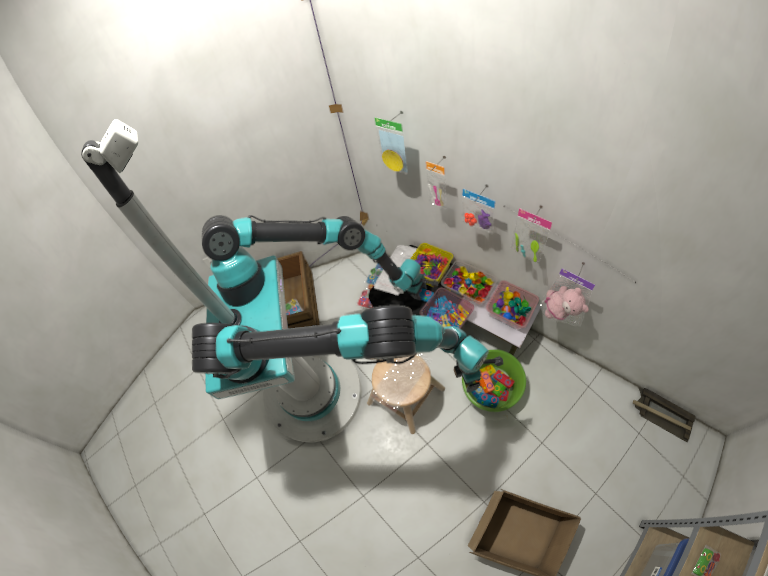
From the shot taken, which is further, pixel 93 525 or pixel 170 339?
pixel 170 339

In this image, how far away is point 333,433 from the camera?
1.618 m

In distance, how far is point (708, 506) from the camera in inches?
40.63

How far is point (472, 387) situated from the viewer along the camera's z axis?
1096mm

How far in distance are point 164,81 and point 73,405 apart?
1993 mm

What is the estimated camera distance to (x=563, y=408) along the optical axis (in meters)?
1.557

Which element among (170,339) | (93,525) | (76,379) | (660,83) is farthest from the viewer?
(170,339)

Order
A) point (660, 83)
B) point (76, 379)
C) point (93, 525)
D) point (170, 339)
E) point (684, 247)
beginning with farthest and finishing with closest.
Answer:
1. point (170, 339)
2. point (76, 379)
3. point (93, 525)
4. point (684, 247)
5. point (660, 83)

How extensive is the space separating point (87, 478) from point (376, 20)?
298.3 cm

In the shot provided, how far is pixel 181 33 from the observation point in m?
0.950

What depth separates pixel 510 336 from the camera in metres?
1.562

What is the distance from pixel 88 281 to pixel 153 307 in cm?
50.5

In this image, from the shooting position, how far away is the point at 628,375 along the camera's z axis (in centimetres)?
152.9

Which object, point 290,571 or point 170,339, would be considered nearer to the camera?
point 290,571

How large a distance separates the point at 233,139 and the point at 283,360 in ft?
3.443

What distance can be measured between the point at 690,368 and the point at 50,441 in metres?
3.683

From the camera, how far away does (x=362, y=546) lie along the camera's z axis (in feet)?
4.356

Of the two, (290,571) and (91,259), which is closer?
(290,571)

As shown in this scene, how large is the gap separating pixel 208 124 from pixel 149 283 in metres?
1.084

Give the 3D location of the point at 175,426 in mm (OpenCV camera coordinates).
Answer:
(-1252, 832, 1755)

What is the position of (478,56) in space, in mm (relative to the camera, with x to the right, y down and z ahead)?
(289, -707, 893)

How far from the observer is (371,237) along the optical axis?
4.381 ft

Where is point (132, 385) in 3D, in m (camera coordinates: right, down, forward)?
(-1.730, 0.670, 1.939)
